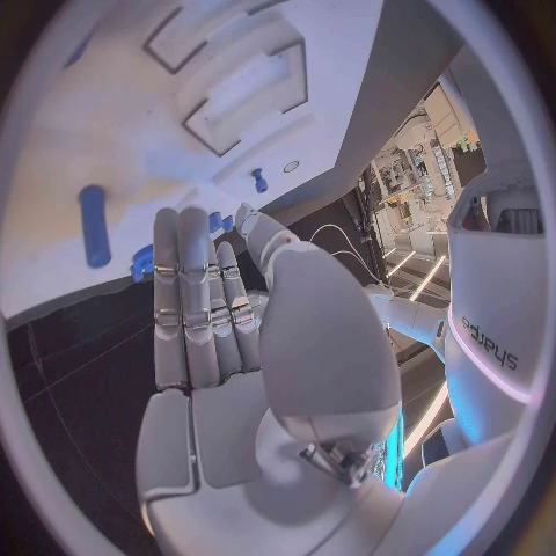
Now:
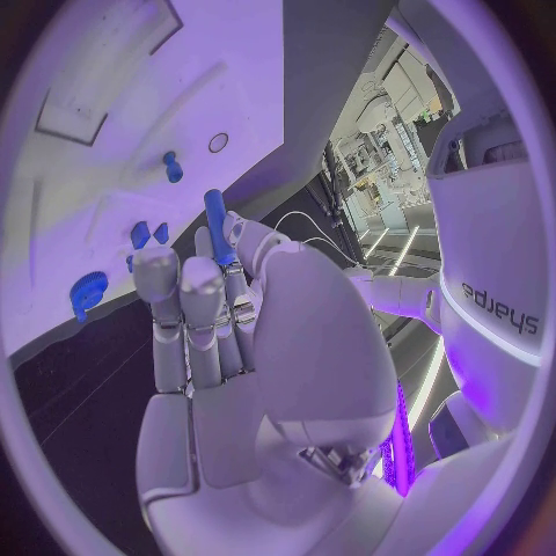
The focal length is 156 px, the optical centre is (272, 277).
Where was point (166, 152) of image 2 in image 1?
[255, 168]
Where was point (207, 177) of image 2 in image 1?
[273, 187]
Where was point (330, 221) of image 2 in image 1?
[360, 236]
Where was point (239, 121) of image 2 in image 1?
[308, 153]
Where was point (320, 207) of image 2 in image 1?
[352, 221]
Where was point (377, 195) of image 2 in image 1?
[408, 214]
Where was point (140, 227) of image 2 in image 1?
[216, 216]
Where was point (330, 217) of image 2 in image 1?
[360, 231]
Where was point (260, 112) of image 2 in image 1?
[324, 148]
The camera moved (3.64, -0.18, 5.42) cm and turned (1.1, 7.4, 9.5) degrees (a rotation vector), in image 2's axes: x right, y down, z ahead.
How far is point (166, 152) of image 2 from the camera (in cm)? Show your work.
Match in image 1: (255, 168)
Lens distortion: too large to triangulate
Estimated depth ≈ 9.7 cm
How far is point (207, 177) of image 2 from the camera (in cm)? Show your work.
Match in image 1: (273, 187)
Lens distortion: too large to triangulate
Estimated depth ≈ 17.5 cm
